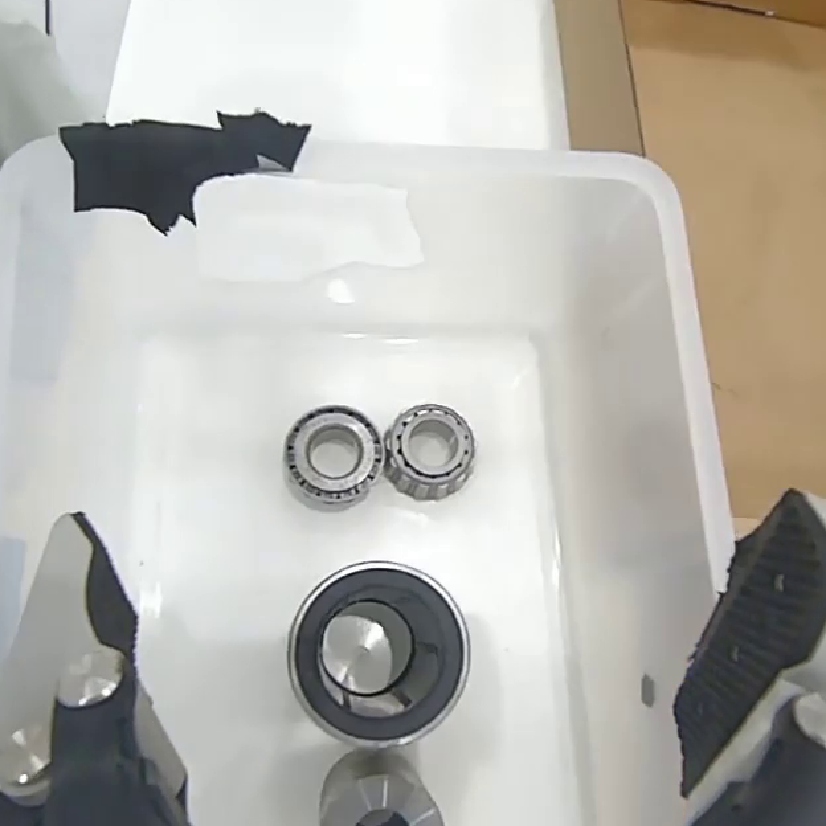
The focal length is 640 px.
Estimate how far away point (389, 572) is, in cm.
18.7
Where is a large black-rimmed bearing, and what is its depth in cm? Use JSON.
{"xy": [376, 653], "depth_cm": 24.2}
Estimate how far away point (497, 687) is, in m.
0.245
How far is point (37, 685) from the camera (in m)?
0.087
